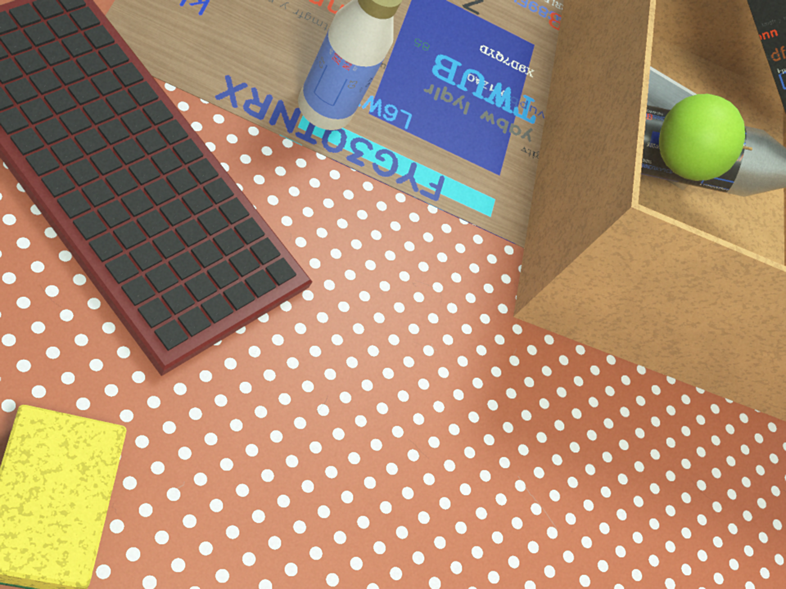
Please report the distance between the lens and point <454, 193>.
approximately 824 mm
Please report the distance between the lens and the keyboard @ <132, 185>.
approximately 702 mm
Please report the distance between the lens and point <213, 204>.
approximately 722 mm
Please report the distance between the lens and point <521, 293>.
approximately 791 mm
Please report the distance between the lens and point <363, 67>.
approximately 740 mm
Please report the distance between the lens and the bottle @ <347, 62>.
approximately 736 mm
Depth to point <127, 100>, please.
approximately 732 mm
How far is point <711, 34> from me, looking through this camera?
approximately 988 mm
